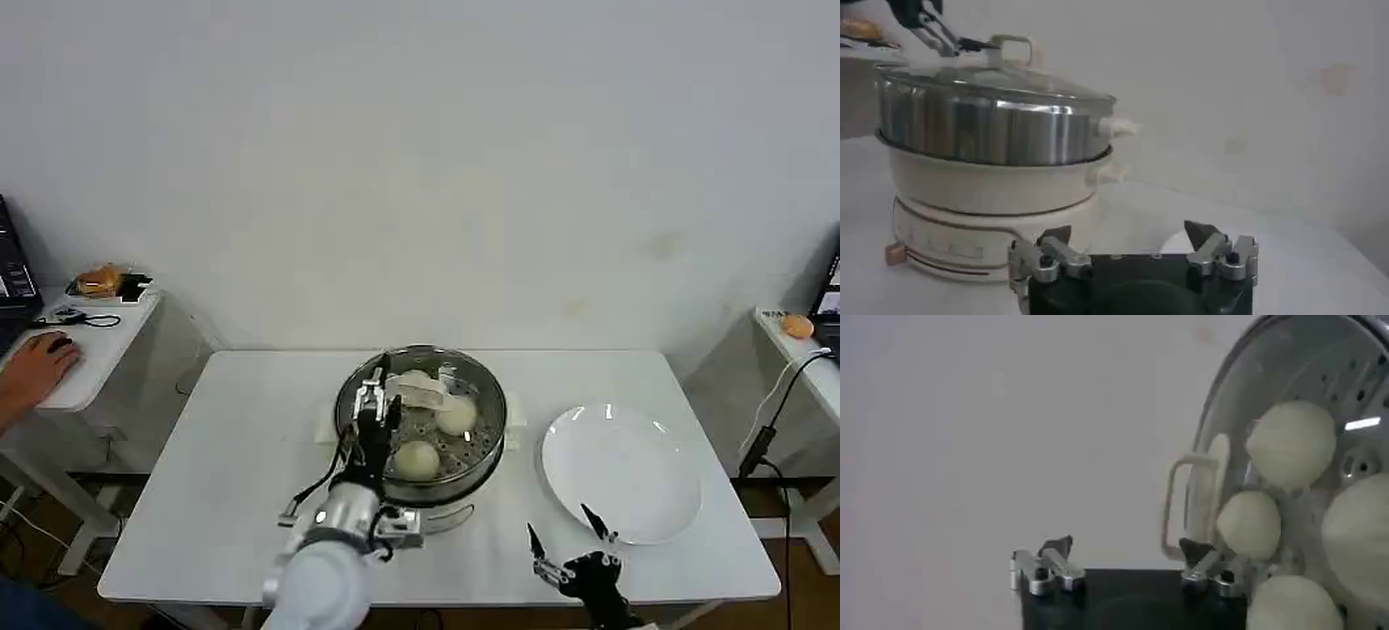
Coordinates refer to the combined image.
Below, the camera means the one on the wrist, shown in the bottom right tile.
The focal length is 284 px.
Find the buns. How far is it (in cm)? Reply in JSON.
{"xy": [1290, 444], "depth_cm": 22.8}
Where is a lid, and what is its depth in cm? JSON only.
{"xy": [1321, 444], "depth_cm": 22.1}
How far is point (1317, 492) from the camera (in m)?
0.239
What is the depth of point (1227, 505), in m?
0.315
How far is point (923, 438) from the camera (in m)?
0.567
